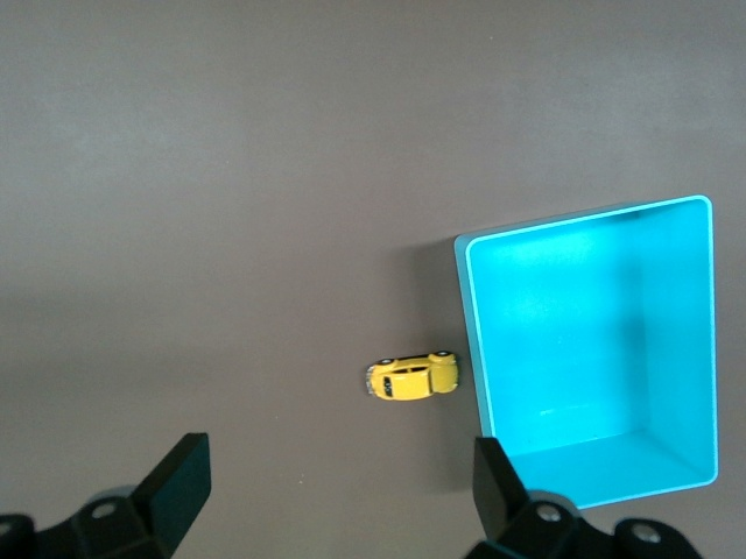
> What's the straight distance from the box @ (589, 305) over to the yellow beetle car @ (415, 377) (cm)?
About 23.2 centimetres.
> Can I get the width of the yellow beetle car @ (415, 377) (cm)?
4.9 centimetres wide.
> Whats the length of the yellow beetle car @ (415, 377)
[cm]
Somewhere around 11.1 centimetres.
